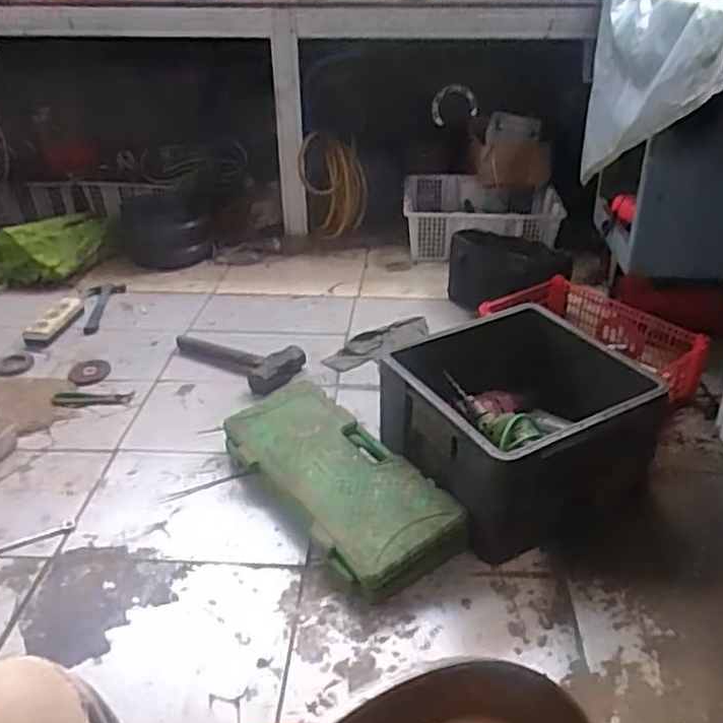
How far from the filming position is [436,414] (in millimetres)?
1140

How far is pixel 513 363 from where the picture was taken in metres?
1.407

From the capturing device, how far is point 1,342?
5.630ft

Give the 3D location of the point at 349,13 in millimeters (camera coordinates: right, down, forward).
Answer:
(-31, -950, 1901)

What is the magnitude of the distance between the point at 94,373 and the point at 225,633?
0.808m

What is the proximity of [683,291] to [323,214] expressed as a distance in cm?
112.0

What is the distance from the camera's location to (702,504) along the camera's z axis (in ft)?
3.975

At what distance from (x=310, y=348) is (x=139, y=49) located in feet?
3.461

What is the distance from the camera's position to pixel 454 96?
2655 mm

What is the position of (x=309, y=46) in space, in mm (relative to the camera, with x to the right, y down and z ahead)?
(-151, -917, 2029)

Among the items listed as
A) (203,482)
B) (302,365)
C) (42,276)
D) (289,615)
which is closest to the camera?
(289,615)

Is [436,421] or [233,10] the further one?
[233,10]

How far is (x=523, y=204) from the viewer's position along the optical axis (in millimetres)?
2199

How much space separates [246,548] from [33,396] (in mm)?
670

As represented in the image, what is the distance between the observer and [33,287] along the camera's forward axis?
203.6 cm

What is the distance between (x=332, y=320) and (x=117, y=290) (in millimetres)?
617

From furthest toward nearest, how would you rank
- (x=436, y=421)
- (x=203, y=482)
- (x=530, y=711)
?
1. (x=203, y=482)
2. (x=436, y=421)
3. (x=530, y=711)

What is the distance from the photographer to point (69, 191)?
2259mm

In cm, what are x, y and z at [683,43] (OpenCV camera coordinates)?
(55.1, -54.3, 117.0)

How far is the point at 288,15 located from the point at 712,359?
1393 millimetres

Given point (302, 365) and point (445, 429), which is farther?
point (302, 365)

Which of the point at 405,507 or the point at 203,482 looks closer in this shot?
the point at 405,507

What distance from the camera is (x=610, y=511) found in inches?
44.36
